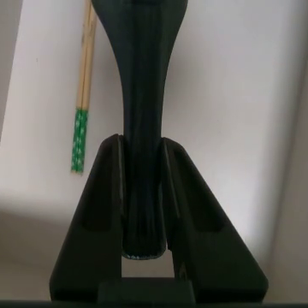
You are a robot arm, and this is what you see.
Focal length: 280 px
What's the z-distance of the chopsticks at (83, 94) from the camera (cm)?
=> 31cm
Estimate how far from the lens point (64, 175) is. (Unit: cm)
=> 31cm
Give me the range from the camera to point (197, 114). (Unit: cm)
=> 30cm
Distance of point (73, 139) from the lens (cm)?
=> 31cm
